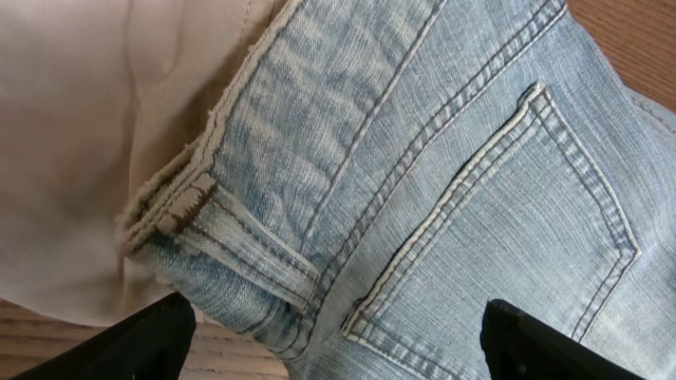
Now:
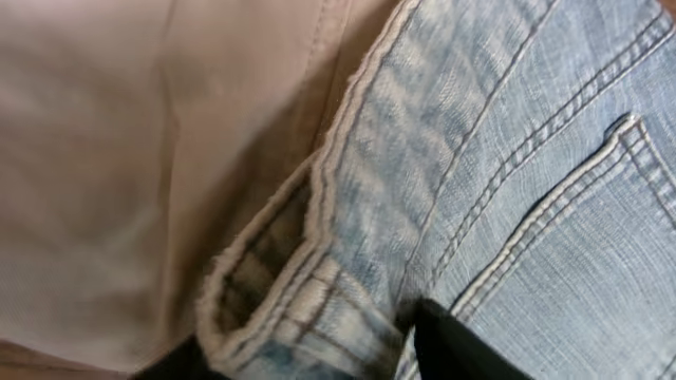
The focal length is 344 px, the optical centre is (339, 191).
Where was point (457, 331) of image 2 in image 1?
on the gripper
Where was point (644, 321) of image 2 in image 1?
[565, 268]
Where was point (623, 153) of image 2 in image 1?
[534, 118]
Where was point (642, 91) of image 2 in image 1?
[544, 63]
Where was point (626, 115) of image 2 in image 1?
[534, 85]
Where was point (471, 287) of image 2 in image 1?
[407, 243]
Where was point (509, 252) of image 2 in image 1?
[440, 210]
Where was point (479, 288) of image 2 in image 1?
[414, 243]
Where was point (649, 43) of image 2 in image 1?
[544, 21]
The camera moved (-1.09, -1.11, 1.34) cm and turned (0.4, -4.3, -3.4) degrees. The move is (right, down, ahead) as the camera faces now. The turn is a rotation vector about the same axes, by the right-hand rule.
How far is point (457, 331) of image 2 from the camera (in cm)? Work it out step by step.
Same point in image 1: it moves with the camera, so can't triangulate
Depth ≈ 7.2 cm
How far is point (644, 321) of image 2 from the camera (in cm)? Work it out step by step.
Same point in image 1: (565, 268)
Lens distortion: small
Without the rotation = (565, 268) rotated by (-0.4, 4.3, 3.4) degrees = (599, 290)
Disparity in x = 599 − 644 = -45 px
Pixels from centre = 599 − 339 = 260 px
Depth = (focal length × move right − pixels from centre × move ahead) ÷ disparity = (344 × (-1.09) − 260 × 1.34) ÷ (-45) = (-374.96 − 348.4) ÷ (-45) = -723.36 ÷ (-45) = 16.1 cm
